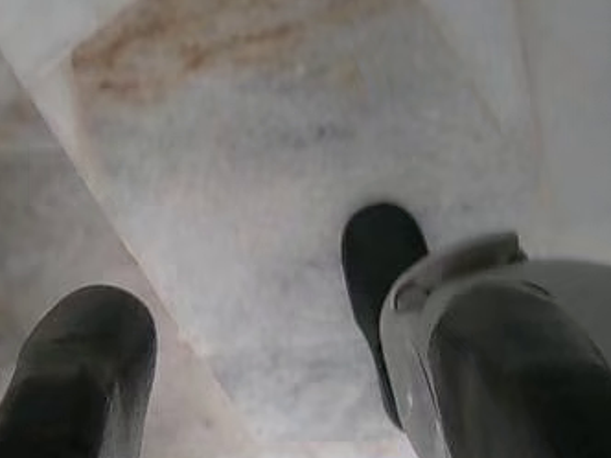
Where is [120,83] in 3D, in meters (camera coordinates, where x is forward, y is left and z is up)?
(0.625, 0.157, 0.122)

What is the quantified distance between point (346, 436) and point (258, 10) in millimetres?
366

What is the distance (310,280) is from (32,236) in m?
0.248

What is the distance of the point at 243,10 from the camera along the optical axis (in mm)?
618

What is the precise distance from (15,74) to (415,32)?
1.106 ft

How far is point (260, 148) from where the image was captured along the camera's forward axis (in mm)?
623

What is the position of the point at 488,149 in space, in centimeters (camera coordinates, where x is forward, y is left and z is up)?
(61.3, -14.5, 6.2)

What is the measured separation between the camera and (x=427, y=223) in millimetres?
618

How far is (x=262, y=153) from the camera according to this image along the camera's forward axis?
623 mm

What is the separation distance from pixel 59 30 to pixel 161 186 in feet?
0.518

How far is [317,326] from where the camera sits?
2.057ft

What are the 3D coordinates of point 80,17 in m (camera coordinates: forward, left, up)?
(0.624, 0.190, 0.178)

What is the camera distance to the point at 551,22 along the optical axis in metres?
0.606

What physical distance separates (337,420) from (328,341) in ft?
0.230

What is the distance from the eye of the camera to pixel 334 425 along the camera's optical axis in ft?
2.069

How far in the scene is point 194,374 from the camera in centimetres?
63.5

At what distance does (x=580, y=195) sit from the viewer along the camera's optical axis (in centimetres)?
61.0

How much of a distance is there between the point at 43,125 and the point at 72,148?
32mm
